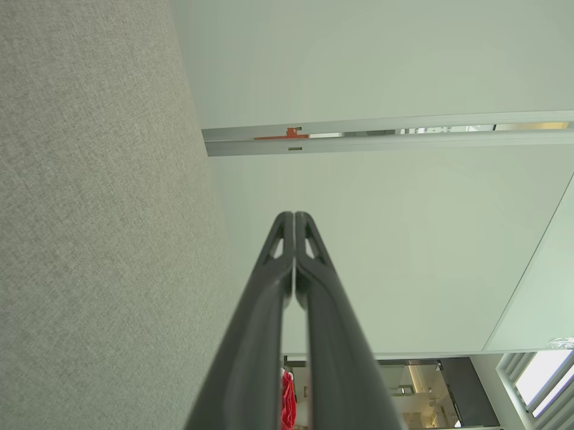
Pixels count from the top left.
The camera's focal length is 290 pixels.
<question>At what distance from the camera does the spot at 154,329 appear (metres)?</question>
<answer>0.263 metres</answer>
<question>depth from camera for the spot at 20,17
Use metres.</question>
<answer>0.142 metres</answer>
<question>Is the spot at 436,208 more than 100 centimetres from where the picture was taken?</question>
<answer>no</answer>
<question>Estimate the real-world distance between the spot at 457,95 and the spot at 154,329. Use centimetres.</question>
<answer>74.4 centimetres</answer>
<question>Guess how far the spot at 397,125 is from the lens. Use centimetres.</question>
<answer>70.0 centimetres</answer>
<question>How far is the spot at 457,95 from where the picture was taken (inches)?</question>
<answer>25.7 inches</answer>
